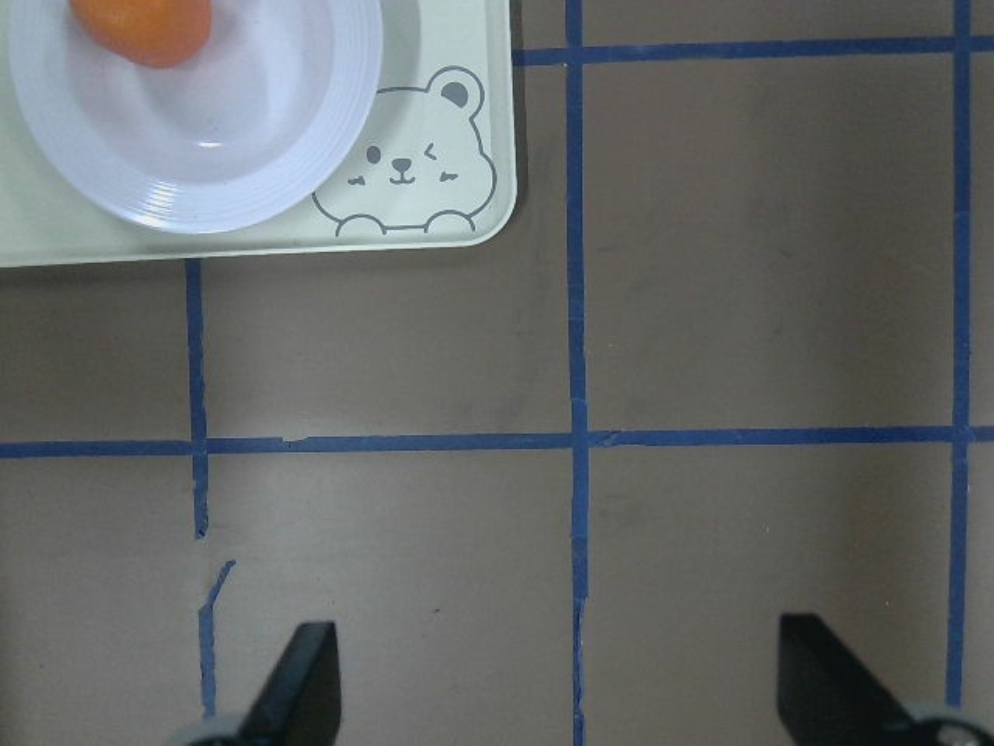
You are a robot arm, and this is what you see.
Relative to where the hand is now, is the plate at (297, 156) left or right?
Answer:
Left.
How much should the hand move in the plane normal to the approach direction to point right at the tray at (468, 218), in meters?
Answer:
It's 0.033 m left and 0.128 m up in the gripper's frame.
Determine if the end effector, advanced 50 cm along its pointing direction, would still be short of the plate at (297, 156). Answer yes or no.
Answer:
no
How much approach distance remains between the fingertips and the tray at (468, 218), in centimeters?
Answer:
Around 30.3 cm to go.
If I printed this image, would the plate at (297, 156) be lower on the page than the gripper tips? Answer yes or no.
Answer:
No.
